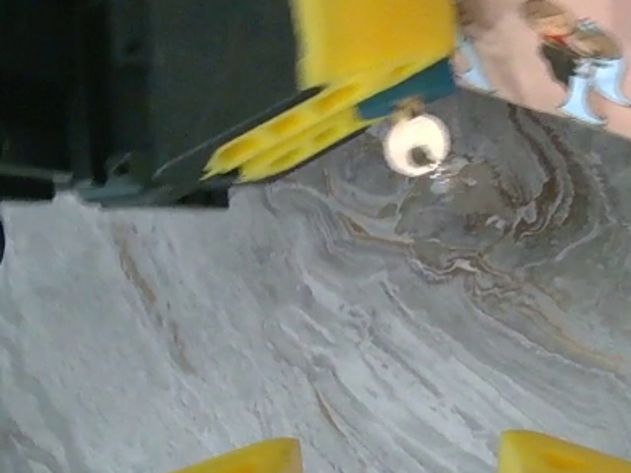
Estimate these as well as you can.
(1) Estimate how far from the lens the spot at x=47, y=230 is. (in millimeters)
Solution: 441
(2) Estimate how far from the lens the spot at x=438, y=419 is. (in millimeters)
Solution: 238
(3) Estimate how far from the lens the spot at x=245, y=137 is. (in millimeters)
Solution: 130
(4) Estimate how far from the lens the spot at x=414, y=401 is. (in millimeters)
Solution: 246
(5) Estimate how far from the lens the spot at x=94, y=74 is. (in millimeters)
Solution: 132
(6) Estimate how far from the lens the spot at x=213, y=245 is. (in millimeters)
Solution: 339
